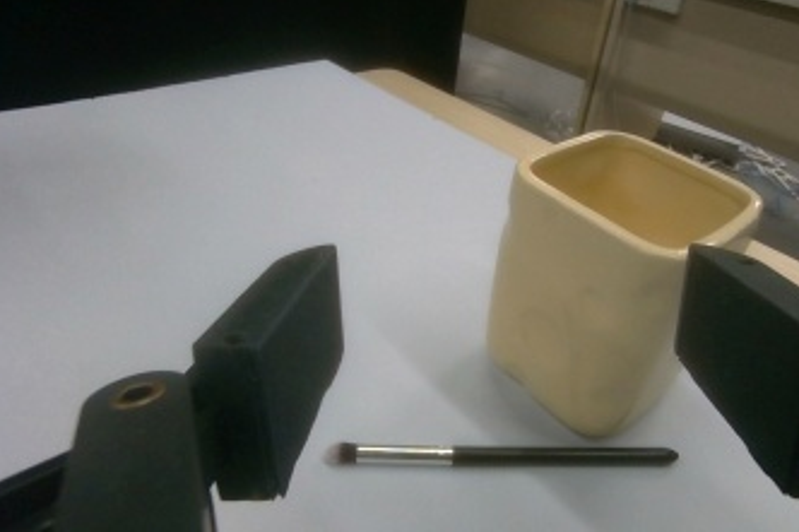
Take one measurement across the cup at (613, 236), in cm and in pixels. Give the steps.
Actual size ≈ 13.1 cm
Endpoints: (529, 392), (663, 146)
Size in the image = √((663 − 529)² + (392 − 146)²) = 280 px
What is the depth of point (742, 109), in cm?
144.7
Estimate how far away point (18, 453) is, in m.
0.207
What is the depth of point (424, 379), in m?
0.260
